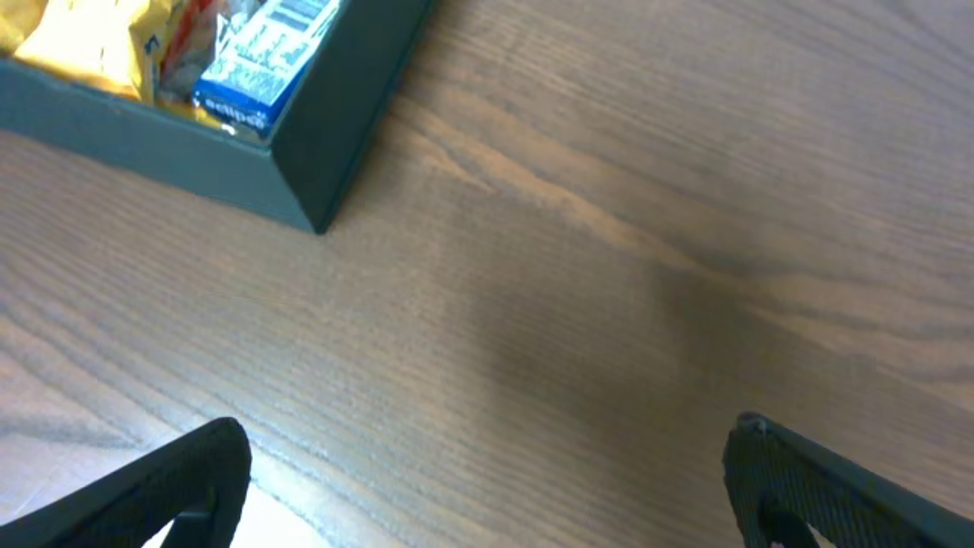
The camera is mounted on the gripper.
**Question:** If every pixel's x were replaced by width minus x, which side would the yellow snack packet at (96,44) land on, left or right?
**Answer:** right

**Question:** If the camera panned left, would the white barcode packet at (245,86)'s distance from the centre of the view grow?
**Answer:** no

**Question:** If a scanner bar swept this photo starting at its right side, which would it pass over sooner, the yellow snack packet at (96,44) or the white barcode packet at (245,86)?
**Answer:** the white barcode packet

